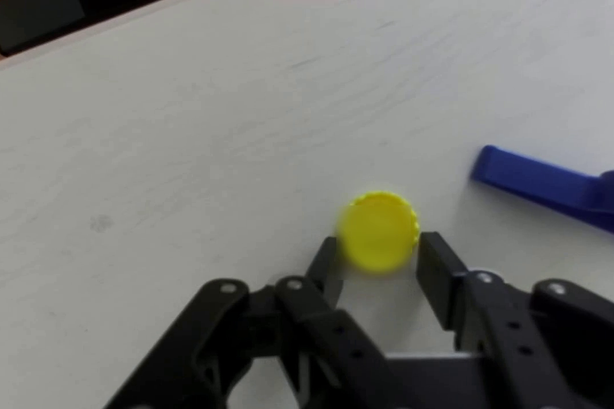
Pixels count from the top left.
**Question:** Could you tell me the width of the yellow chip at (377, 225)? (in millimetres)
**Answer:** 31

